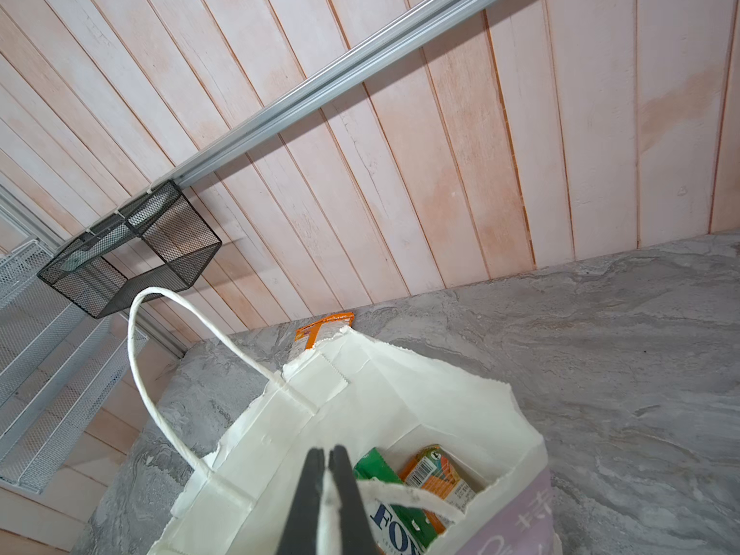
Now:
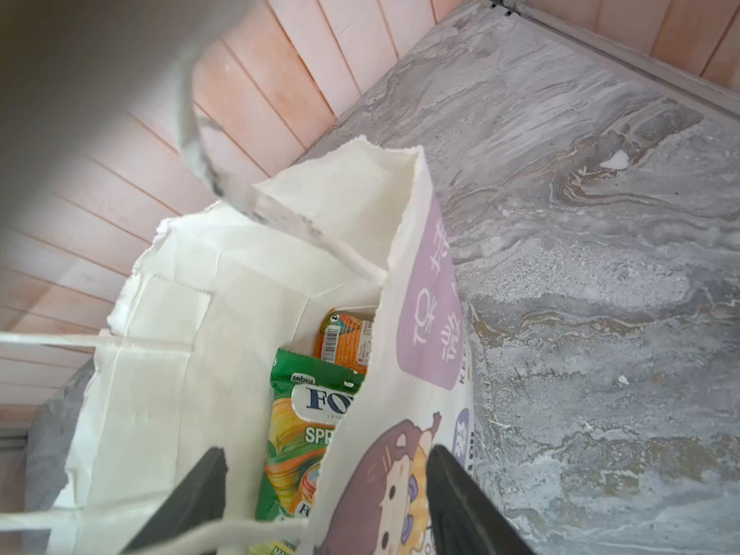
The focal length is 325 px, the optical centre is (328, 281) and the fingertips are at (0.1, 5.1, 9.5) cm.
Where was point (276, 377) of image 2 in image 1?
[360, 469]
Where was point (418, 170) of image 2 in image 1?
[527, 456]
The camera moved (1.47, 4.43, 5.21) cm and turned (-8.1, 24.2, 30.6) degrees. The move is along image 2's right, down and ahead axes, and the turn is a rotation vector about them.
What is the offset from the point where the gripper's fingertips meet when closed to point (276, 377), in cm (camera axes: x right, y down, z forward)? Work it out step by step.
In image 1: (360, 469)
Lens distortion: small, but non-square pixels can throw off triangulation
Depth ≈ 25.8 cm
Right of the camera ≈ -4.2 cm
Down from the camera ≈ 7.1 cm
Offset = (right, down, depth) − fingertips = (-4.2, 7.1, 25.8) − (0.1, 5.1, 9.5) = (-4.3, 2.0, 16.3) cm
Is that point where the fingertips would close? no
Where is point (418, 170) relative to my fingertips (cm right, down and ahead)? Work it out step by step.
In image 1: (527, 456)
Lens distortion: small, but non-square pixels can throw off triangulation
Depth ≈ 11.7 cm
Right of the camera ≈ 3.2 cm
Down from the camera ≈ -3.7 cm
Offset = (right, down, depth) − fingertips = (3.2, -3.7, 11.7) − (0.1, 5.1, 9.5) = (3.1, -8.8, 2.2) cm
Is that point where the fingertips would close? no
